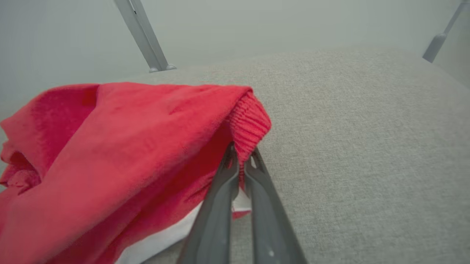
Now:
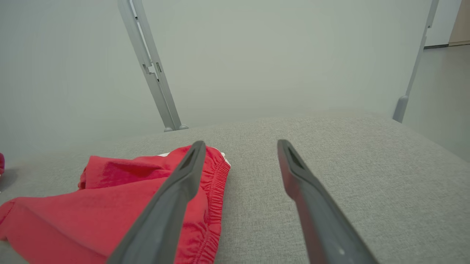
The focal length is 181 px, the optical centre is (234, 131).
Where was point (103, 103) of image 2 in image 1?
[72, 38]
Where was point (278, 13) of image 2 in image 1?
out of view
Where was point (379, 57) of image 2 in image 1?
out of view
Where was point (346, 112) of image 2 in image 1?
[373, 51]
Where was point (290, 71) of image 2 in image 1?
out of view
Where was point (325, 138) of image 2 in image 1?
[341, 87]
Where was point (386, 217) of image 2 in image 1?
[414, 209]
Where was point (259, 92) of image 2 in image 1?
[262, 22]
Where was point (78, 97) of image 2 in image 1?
[41, 32]
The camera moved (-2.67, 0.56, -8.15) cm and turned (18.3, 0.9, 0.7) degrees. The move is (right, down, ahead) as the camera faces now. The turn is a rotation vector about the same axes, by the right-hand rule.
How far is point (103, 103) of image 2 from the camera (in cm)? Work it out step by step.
Same point in image 1: (72, 38)
Lens distortion: too large to triangulate
Estimated depth ~ 72.5 cm
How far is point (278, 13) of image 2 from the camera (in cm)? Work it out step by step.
Same point in image 1: out of view, so can't triangulate
Estimated depth ~ 59.1 cm
